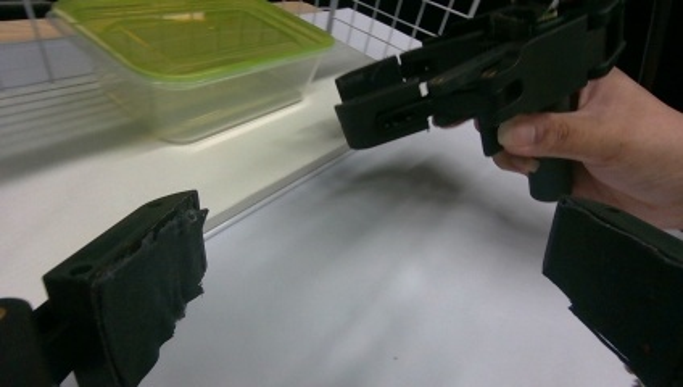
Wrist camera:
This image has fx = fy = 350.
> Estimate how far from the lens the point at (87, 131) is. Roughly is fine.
around 20 centimetres
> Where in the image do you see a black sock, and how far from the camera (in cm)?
not in view
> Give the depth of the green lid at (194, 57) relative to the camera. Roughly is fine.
around 28 centimetres
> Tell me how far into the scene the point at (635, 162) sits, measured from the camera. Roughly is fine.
around 18 centimetres
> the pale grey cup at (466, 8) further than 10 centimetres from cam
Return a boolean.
no pale grey cup in this image
